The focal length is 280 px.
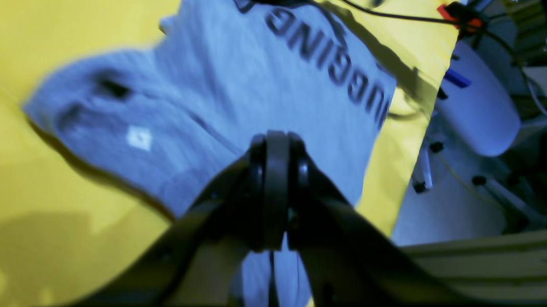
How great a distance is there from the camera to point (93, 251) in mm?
168

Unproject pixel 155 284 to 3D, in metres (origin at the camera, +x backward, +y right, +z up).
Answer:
(-0.053, -0.023, -0.025)

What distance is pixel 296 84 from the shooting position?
0.288 meters

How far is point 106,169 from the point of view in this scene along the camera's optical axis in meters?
0.184

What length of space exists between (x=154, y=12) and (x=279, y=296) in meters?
0.266

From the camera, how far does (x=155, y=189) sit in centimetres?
19.4

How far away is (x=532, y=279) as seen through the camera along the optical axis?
21.7 cm

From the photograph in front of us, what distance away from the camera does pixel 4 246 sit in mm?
151

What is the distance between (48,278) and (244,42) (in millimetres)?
235

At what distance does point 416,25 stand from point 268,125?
380 mm

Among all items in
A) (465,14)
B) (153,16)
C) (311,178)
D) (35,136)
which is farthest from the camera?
(465,14)

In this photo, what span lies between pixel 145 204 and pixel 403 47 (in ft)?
1.412

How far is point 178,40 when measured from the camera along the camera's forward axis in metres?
0.243

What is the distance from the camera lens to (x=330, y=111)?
11.68 inches

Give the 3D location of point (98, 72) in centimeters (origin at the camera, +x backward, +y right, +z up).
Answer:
(-20.5, -12.7, 5.9)

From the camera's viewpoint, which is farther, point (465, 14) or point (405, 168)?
point (465, 14)

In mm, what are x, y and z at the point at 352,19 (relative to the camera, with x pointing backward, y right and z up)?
(-410, 112, 191)

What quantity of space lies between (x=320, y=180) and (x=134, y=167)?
15.0cm

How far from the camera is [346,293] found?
6.6cm

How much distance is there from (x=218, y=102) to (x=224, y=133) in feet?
0.093

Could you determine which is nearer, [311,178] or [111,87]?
[311,178]

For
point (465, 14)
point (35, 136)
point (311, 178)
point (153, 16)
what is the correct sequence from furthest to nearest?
point (465, 14) → point (153, 16) → point (35, 136) → point (311, 178)

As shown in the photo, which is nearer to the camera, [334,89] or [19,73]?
[19,73]
